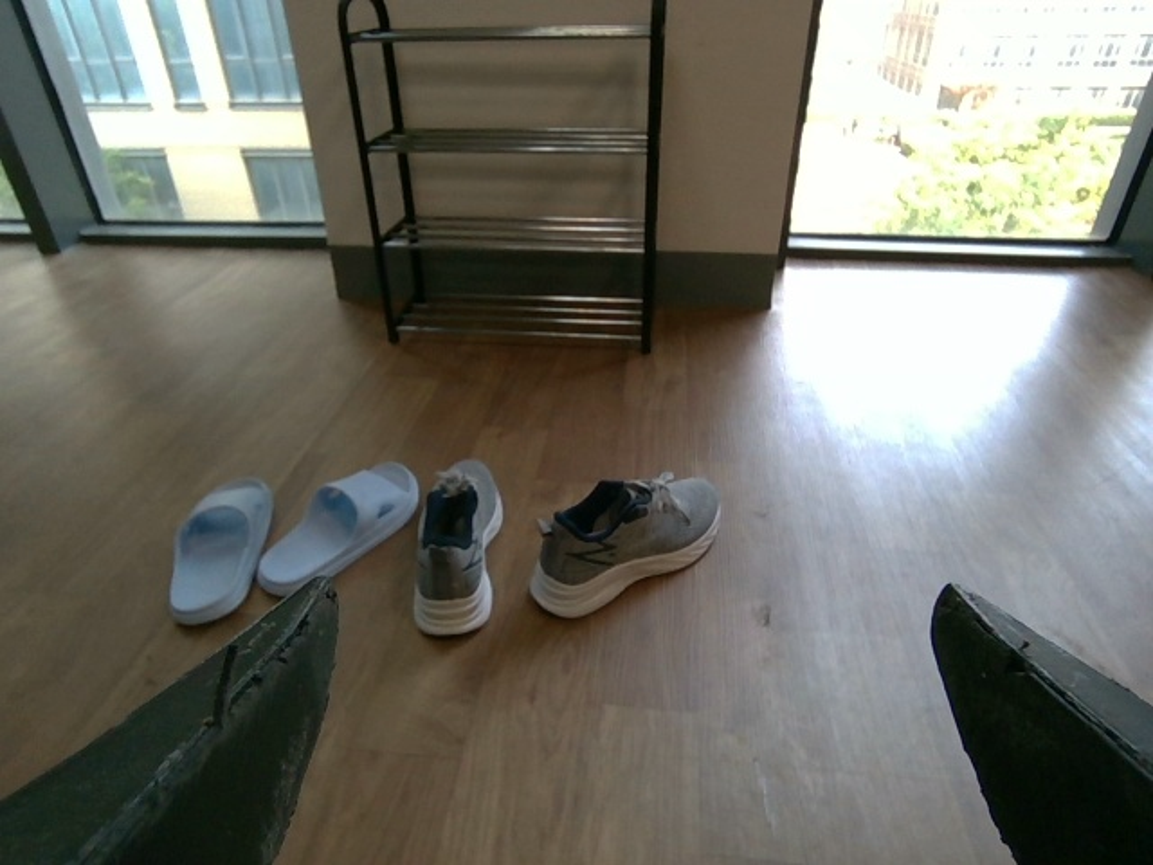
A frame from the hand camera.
the grey sneaker at x=638, y=530 size along longest axis (millimetres): 246
width of the grey sneaker at x=638, y=530 (millimetres): 112
the pale blue slide at x=363, y=509 actual length (millimetres): 220
